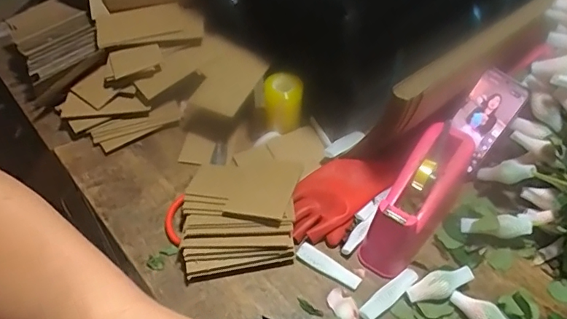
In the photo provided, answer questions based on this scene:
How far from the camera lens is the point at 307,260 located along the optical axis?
2.063 ft

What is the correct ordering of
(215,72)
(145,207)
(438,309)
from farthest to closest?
(215,72), (145,207), (438,309)

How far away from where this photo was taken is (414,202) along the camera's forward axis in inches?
24.39

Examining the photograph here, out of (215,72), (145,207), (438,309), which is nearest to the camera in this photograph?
(438,309)

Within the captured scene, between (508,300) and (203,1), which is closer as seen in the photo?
(508,300)

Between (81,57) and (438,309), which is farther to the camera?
(81,57)

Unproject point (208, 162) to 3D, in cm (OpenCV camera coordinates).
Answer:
(-11.2, 0.5, 71.9)

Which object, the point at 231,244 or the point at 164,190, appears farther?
the point at 164,190

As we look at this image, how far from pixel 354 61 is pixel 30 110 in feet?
1.786

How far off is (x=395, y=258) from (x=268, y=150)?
0.251 m

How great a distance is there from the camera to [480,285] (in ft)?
2.014

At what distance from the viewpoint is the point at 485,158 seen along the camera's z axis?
699 millimetres

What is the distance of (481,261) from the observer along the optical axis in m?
0.631

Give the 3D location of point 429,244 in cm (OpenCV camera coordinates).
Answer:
(19.8, 11.5, 64.9)

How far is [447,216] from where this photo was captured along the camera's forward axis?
66.7 cm

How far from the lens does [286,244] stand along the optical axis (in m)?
0.616

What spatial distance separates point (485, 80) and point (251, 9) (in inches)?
14.14

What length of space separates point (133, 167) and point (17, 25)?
359 mm

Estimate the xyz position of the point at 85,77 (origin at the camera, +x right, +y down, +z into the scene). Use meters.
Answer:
(-0.321, -0.133, 0.778)

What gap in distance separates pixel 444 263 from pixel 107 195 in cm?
48.3

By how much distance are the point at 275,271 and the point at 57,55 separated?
0.498m

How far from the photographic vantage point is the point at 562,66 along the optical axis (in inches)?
23.60

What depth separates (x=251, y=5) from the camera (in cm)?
73.1
